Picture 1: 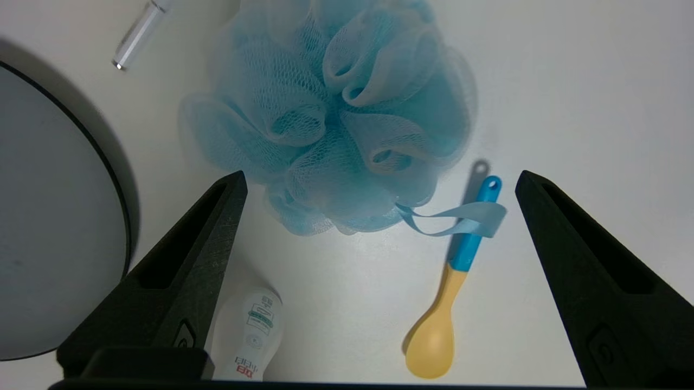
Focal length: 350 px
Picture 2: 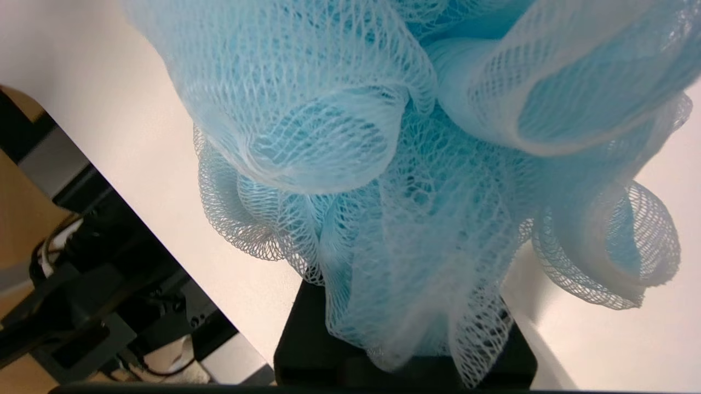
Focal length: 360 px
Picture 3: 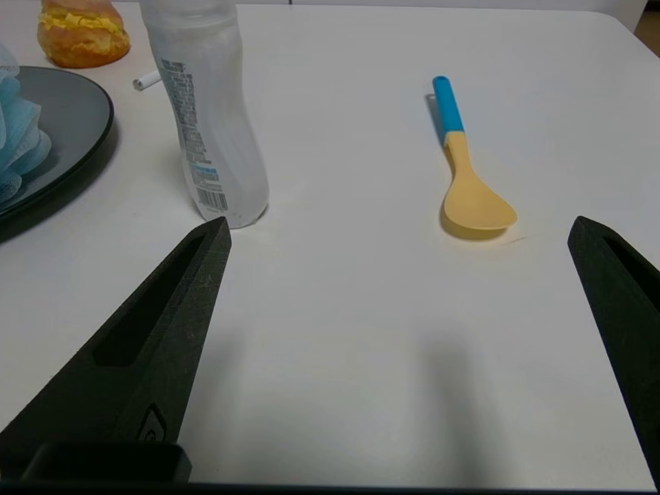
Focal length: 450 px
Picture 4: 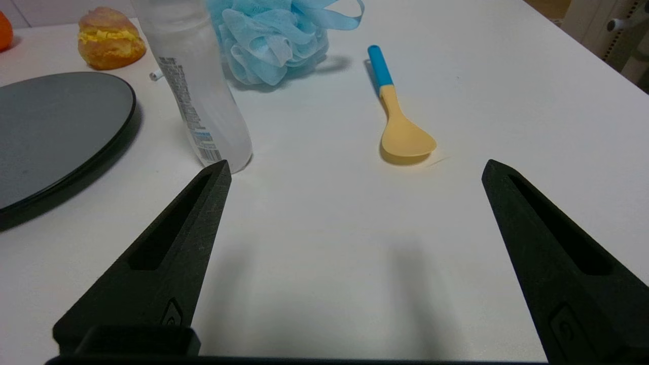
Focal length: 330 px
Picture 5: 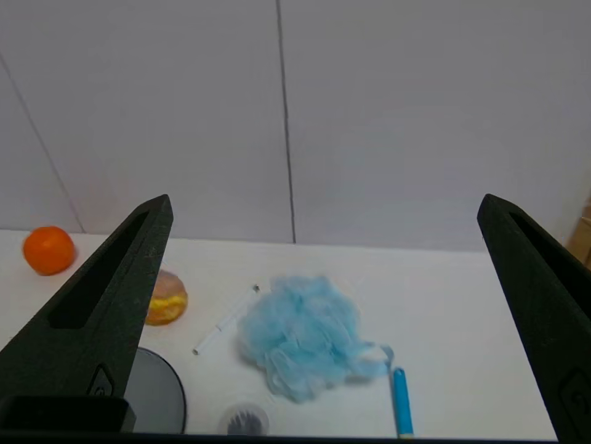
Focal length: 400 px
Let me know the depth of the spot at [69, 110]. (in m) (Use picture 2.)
Around 0.262 m.
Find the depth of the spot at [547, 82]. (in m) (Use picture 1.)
Around 0.260 m.
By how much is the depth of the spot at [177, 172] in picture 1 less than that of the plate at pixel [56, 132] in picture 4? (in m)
0.057 m.
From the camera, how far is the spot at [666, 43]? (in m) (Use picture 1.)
Around 0.261 m.
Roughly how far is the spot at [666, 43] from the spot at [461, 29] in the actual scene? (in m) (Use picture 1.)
Around 0.158 m.
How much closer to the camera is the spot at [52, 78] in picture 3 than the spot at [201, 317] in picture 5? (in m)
0.216 m.
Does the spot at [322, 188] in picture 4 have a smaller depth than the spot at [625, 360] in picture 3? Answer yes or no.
No.
